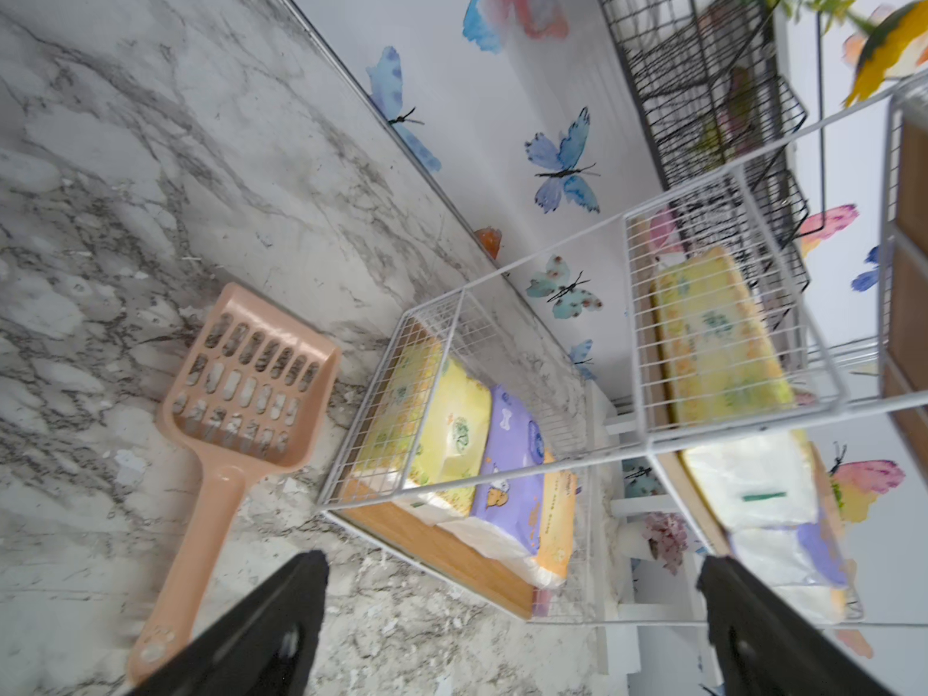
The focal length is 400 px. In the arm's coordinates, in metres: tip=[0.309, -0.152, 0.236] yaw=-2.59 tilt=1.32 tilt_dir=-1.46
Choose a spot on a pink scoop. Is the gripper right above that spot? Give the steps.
Pink scoop: at (235, 411)
Going straight down, the gripper lands at: (115, 607)
Error right in the image ≈ 0.014 m
Error up in the image ≈ 0.101 m
Image right, in the arm's axes = (cos(yaw), sin(yaw)) = (cos(-2.59), sin(-2.59)) = (-0.852, -0.524)
Image up, in the arm's axes = (-sin(yaw), cos(yaw)) = (0.524, -0.852)
Move = error right × image right + error up × image up = 0.014 × (-0.852, -0.524) + 0.101 × (0.524, -0.852) = (0.041, -0.093) m
New position = tip + move = (0.309, -0.152) + (0.041, -0.093) = (0.350, -0.245) m
Distance to move = √(0.041² + (-0.093)²) = 0.102 m
Lined up (within 0.02 m)? 0.102 ≥ 0.02, so no
